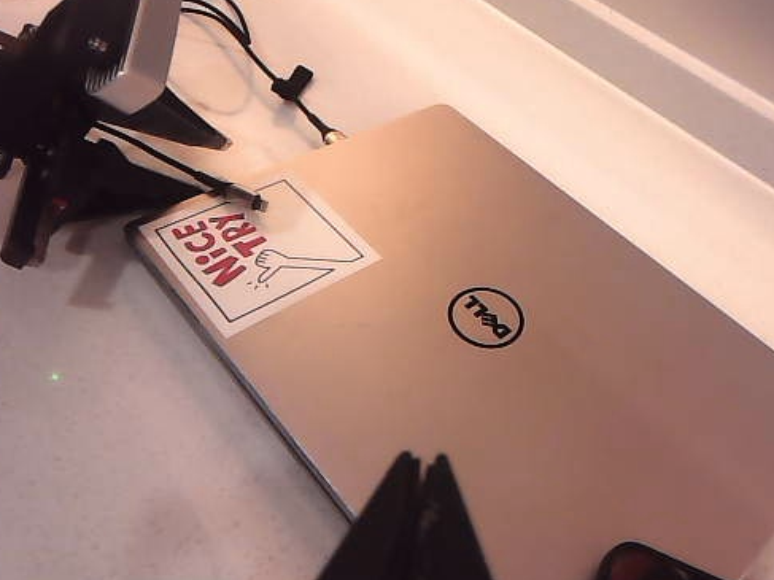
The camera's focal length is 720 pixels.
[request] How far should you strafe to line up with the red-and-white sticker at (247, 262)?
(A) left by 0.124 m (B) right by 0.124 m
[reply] A
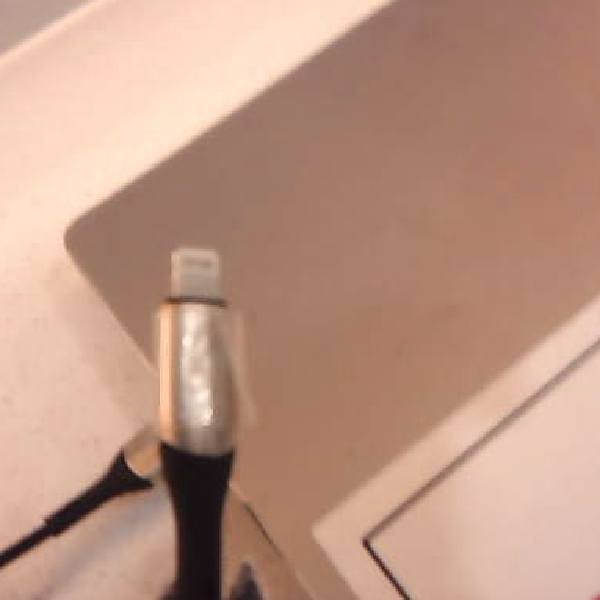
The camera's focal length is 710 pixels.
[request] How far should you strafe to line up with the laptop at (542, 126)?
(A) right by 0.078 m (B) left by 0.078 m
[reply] A
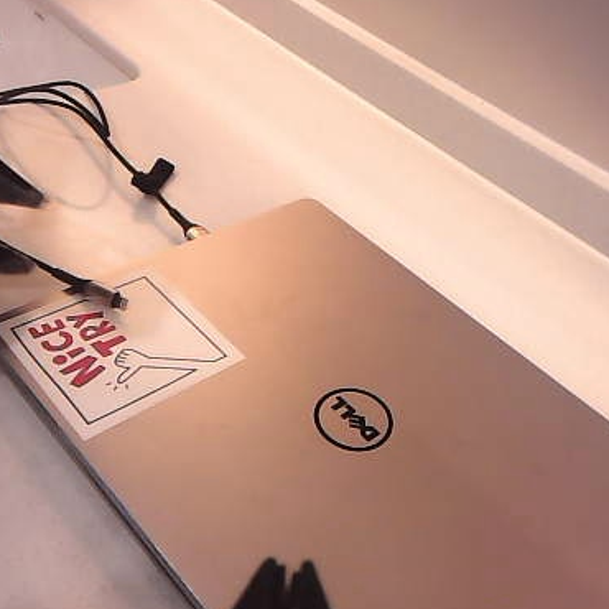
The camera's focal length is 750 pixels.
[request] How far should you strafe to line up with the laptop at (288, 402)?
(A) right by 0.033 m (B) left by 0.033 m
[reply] B
